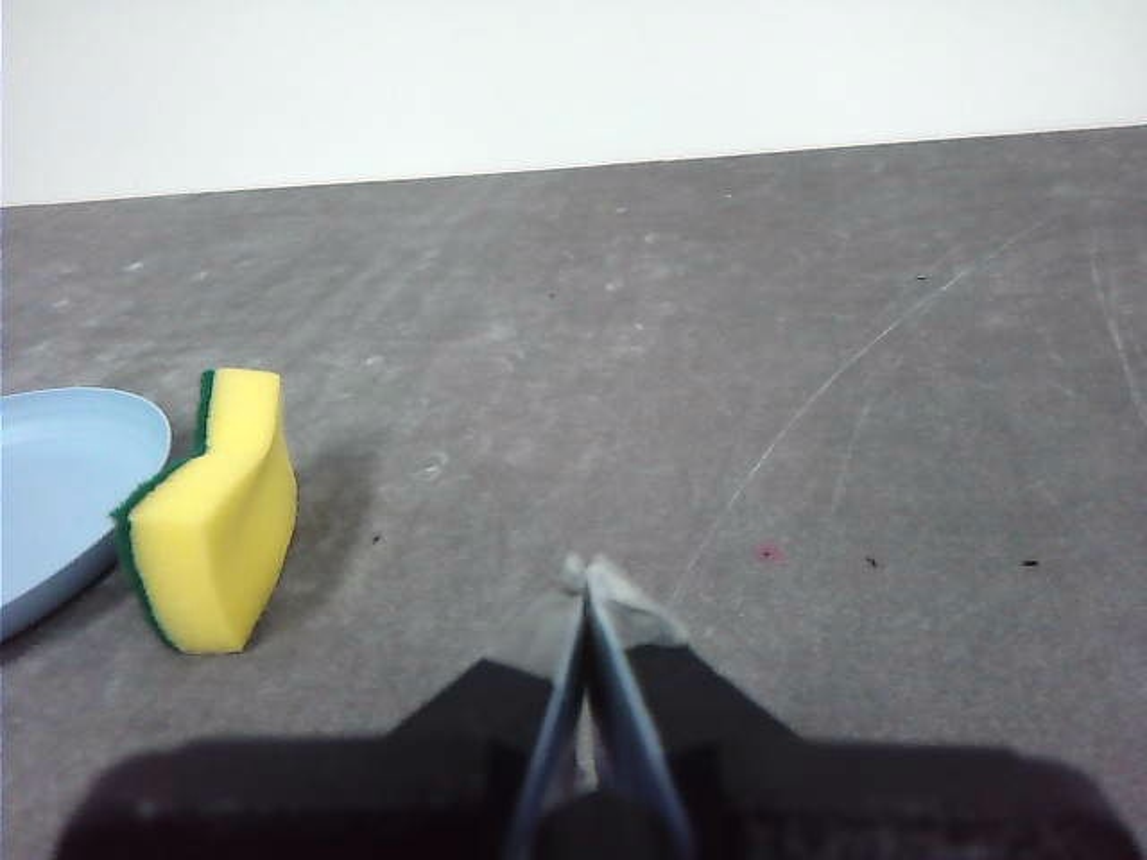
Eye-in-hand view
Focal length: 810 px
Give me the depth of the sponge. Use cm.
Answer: Close to 26.0 centimeters.
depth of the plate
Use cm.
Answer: It's 41.6 centimeters away.
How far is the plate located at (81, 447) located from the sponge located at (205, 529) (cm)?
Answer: approx 20.8 centimeters
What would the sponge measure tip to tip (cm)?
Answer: Best guess, 10.8 centimeters.
